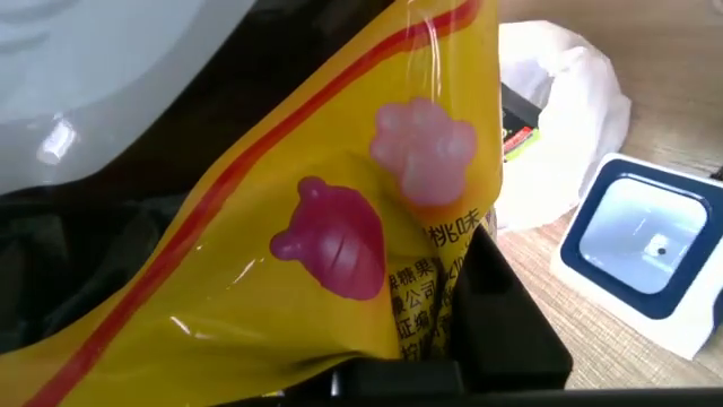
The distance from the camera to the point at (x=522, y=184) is 33.3 cm.
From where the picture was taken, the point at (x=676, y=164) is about 30.0 cm away.
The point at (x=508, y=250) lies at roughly 40.6 cm from the camera.
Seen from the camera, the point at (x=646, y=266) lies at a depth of 24.1 cm.
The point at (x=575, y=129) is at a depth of 32.7 cm.
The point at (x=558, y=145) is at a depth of 33.1 cm.
